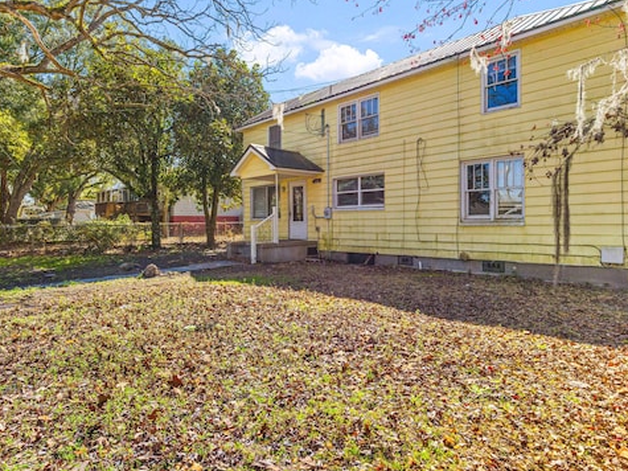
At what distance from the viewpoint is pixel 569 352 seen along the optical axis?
4.54 metres

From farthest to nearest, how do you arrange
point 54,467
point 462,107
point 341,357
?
point 462,107, point 341,357, point 54,467

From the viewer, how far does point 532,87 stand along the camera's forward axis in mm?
8893

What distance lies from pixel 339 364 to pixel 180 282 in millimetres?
5699

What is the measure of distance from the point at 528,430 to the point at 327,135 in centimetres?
1094

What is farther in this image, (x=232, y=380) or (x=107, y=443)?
(x=232, y=380)

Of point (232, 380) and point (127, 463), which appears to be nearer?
point (127, 463)

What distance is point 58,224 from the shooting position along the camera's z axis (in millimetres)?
15465

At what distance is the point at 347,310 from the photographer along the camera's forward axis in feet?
20.4

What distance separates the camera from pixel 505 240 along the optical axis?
945 centimetres

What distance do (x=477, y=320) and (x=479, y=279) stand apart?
365 centimetres

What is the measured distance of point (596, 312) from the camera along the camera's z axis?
6358mm

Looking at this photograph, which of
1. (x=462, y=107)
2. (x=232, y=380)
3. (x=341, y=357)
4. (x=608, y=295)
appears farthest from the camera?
(x=462, y=107)

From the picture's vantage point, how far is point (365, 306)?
653 centimetres

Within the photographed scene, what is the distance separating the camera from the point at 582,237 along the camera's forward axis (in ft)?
28.0

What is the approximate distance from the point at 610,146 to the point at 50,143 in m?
18.3

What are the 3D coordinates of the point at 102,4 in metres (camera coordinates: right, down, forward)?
(-3.22, -3.51, 5.53)

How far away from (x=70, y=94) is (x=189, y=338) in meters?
9.90

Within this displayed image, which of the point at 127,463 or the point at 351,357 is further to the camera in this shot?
the point at 351,357

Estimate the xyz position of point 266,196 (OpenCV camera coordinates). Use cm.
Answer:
(-185, -147, 1452)

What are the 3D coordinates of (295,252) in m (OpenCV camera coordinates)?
(-0.66, 0.53, 12.70)

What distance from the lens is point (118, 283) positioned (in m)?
8.46

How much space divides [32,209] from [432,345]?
154 feet
